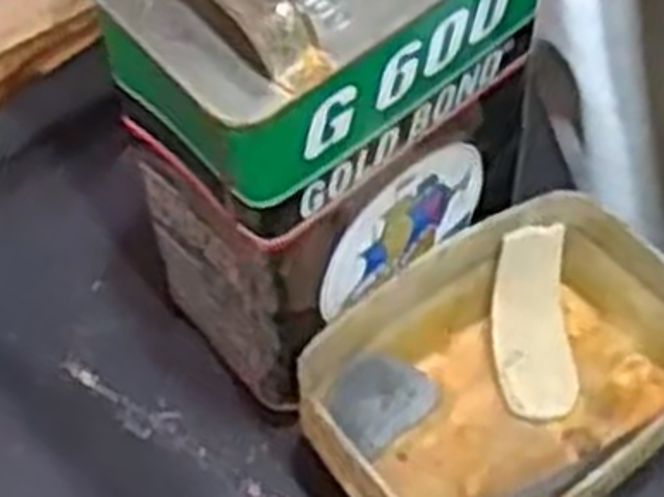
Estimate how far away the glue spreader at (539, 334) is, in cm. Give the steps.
Opposite edges: (523, 226), (541, 421)
True size ~ 9.5 cm
Size in the image = sqrt((541 - 523)**2 + (421 - 226)**2) = 196 px
Focal length ~ 1340 px
Depth = focal length * true size / size in the image = 1340 * 9.5 / 196 = 64.9 cm
